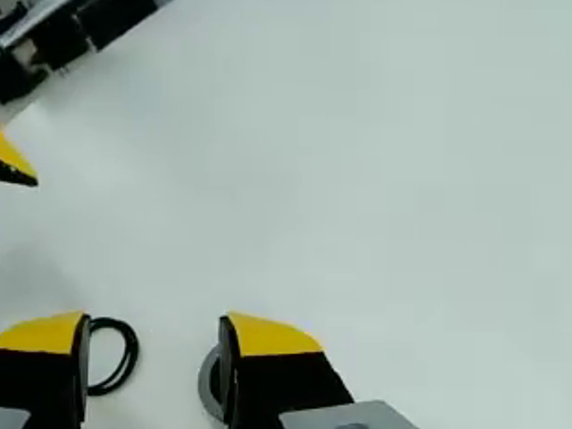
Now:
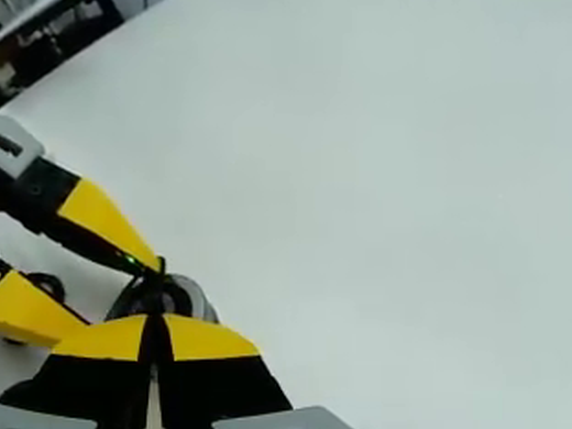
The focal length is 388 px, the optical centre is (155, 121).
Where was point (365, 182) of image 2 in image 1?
[440, 218]
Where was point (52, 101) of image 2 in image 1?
[89, 97]
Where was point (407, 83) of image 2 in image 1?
[473, 104]
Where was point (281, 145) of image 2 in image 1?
[352, 170]
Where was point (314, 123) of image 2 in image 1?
[384, 146]
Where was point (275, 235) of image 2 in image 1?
[354, 274]
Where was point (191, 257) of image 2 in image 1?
[269, 295]
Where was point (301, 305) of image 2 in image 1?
[382, 349]
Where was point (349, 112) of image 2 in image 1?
[418, 135]
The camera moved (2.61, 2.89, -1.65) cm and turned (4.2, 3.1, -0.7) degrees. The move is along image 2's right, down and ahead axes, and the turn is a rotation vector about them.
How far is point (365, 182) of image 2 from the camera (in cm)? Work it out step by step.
Match in image 1: (440, 218)
Lens distortion: too large to triangulate
Depth ≈ 16.2 cm
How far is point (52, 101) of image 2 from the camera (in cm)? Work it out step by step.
Match in image 1: (89, 97)
Lens distortion: small
Corrected for the turn = (89, 97) rotated by (-4.2, -3.1, 0.7) degrees = (67, 124)
Shift in y = 124 - 101 = 23 px
Pixels from centre = 124 - 121 = 3 px
Depth = (focal length · move down - pixels from centre · move ahead) / shift = (388 · 2.89 - 3 · (-1.65)) / 23 = (1121.32 - (-4.95)) / 23 = 1126.27 / 23 = 49.0 cm
